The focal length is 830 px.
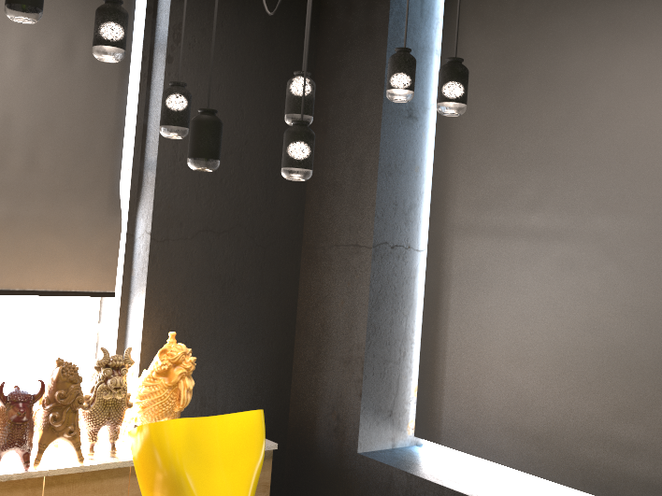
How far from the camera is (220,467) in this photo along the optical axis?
12.7ft

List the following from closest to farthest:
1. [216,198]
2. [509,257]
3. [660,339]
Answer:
1. [660,339]
2. [509,257]
3. [216,198]

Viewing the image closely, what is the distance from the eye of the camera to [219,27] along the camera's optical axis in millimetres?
4952

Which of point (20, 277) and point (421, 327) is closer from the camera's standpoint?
point (20, 277)

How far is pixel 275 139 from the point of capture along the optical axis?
5266 mm

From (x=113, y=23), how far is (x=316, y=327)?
2751 mm

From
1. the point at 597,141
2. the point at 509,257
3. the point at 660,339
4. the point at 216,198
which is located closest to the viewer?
the point at 660,339

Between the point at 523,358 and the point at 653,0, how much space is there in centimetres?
197

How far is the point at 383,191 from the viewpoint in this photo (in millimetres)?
4962

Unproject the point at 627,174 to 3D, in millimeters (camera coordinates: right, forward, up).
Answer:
(1478, 4151, 370)

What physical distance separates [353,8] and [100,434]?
298 centimetres

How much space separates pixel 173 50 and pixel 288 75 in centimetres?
84

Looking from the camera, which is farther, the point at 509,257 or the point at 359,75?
the point at 359,75

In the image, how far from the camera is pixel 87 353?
5077 millimetres

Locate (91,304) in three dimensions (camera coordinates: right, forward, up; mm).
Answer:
(-1477, 5079, -350)

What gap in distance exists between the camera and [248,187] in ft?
16.9

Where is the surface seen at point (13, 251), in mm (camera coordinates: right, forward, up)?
(-1729, 4466, -20)

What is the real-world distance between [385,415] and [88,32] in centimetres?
286

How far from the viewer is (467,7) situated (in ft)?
16.4

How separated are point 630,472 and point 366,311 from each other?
165 cm

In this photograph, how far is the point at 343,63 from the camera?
5.22 metres

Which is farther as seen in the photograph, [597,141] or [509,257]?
[509,257]

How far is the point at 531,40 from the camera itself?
4633 mm
